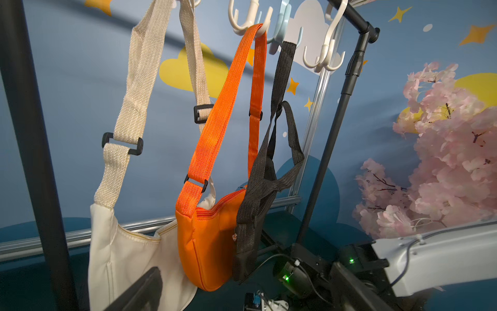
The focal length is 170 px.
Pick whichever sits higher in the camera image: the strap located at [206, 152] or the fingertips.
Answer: The strap located at [206, 152] is higher in the camera image.
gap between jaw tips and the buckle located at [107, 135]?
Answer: Looks like 184 millimetres.
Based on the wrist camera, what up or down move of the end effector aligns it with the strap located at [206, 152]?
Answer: It's 5 millimetres up.
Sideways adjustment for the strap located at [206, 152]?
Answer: Just about 49 millimetres to the left.
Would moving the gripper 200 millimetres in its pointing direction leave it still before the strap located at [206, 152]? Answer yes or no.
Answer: no
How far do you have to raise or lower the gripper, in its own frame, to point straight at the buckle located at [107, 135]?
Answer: Shift 35 millimetres up.
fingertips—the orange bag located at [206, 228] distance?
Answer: It measures 179 millimetres.
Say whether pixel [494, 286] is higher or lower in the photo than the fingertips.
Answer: In the photo, pixel [494, 286] appears lower than the fingertips.
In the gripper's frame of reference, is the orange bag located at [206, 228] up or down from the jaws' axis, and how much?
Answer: Shift 105 millimetres down.
